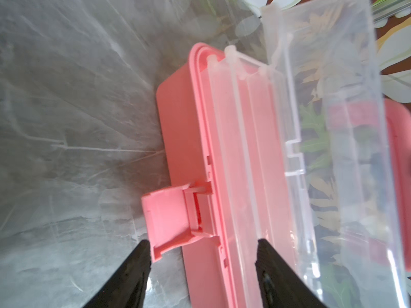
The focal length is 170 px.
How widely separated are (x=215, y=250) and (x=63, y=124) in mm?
154

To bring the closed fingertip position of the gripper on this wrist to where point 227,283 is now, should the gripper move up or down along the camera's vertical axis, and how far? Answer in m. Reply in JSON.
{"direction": "down", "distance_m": 0.050}

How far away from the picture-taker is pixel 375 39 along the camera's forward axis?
1.620 ft

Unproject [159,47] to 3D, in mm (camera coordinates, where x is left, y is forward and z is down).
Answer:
(53, 201, -117)

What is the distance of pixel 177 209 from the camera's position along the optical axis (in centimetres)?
15.1

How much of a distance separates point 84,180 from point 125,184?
32mm

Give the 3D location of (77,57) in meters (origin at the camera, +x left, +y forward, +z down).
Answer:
(0.106, 0.140, -0.074)

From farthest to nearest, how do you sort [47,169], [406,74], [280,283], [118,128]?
[406,74] > [118,128] > [47,169] > [280,283]

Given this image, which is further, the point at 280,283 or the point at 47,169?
the point at 47,169

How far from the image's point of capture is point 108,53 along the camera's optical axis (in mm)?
159

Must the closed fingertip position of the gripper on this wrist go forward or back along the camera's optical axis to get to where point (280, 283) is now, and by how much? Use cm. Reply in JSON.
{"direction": "back", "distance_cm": 2.6}

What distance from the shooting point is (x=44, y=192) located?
0.392 ft

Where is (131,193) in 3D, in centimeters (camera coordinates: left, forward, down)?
(7.0, 16.2, 3.5)

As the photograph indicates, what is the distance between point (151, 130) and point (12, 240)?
0.407 ft

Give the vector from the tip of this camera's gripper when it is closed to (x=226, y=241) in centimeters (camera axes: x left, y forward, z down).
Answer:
(-1.9, 4.9, 1.8)

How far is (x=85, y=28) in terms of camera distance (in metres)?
0.147

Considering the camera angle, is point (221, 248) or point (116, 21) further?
point (116, 21)

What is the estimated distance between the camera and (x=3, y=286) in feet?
0.338

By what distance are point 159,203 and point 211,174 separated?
4.7 cm

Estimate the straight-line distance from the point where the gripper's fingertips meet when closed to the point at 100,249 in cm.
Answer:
9.9

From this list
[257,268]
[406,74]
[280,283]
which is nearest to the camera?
[280,283]

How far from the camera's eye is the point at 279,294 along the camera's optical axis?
0.071 meters

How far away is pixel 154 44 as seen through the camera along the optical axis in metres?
0.195

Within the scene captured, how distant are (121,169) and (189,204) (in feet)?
0.225

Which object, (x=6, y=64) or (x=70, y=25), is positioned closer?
(x=6, y=64)

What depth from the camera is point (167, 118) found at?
17.7cm

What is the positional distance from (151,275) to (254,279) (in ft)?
0.319
